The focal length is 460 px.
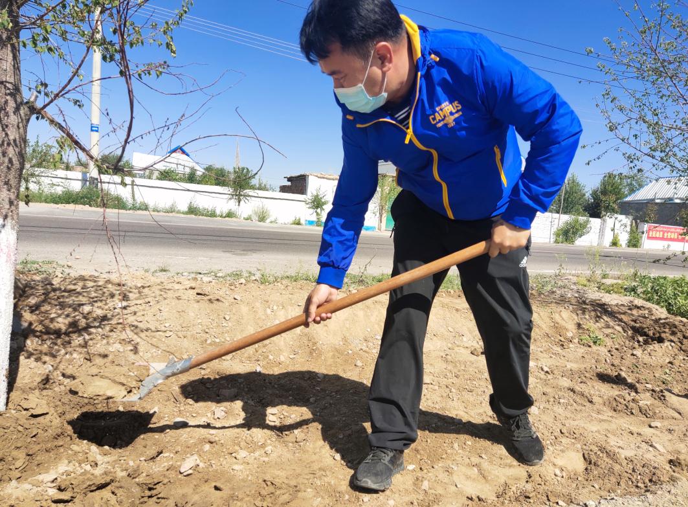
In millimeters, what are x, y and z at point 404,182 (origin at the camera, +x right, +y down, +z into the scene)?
(301, -352, 2271)

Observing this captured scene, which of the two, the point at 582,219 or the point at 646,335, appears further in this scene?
the point at 582,219

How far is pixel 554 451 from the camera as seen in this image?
7.88 ft

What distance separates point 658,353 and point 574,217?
103 ft

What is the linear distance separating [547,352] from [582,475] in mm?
1990

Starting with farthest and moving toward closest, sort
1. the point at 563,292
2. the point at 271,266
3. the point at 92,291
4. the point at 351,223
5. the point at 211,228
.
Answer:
the point at 211,228
the point at 271,266
the point at 563,292
the point at 92,291
the point at 351,223

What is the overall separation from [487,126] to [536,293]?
14.0ft

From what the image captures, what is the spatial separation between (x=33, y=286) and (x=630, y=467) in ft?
13.7

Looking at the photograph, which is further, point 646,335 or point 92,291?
point 646,335

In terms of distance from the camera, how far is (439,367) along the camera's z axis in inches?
139

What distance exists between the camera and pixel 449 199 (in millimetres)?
2109

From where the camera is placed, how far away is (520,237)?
2043 mm

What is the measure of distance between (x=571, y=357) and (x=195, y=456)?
3.22 meters

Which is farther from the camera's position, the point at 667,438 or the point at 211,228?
the point at 211,228

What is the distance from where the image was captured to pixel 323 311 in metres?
2.26

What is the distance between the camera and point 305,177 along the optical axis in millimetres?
29938

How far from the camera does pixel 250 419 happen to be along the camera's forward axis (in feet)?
8.86

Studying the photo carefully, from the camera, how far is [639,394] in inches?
127

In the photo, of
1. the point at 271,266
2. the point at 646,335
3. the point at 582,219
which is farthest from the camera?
the point at 582,219

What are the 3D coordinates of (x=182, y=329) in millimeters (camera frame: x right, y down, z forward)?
(-1261, 592, 3594)

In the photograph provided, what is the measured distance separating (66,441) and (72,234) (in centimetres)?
826

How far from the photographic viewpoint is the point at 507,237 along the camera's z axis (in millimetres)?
2029

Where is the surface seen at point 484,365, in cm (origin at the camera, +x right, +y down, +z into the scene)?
(110, 88, 359)
